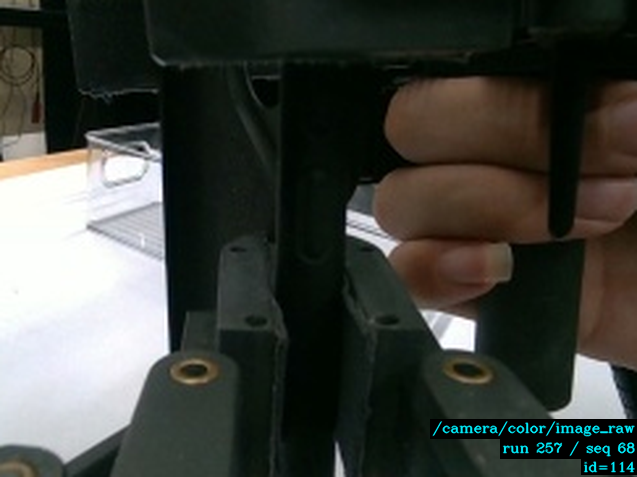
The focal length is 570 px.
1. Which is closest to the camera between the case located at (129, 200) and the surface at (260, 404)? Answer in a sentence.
Weighing the case located at (129, 200) against the surface at (260, 404) for camera distance, the nearer is the surface at (260, 404).
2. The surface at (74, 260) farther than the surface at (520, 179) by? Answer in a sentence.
Taking the surface at (520, 179) as the reference, the surface at (74, 260) is farther away by 0.232 metres.
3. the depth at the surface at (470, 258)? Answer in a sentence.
The z-distance from the camera to the surface at (470, 258) is 0.144 metres.
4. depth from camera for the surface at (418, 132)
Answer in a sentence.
The estimated depth of the surface at (418, 132) from the camera is 0.139 metres.
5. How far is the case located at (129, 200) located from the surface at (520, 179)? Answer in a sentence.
Between the case located at (129, 200) and the surface at (520, 179), the distance is 0.317 metres.
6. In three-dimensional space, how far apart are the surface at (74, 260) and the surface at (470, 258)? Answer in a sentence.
Going straight from the surface at (74, 260) to the surface at (470, 258) covers 0.303 metres.
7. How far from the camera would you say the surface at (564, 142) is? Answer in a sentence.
The distance between the lens and the surface at (564, 142) is 0.120 metres.
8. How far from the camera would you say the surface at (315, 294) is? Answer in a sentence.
The camera sees the surface at (315, 294) at a depth of 0.087 metres.
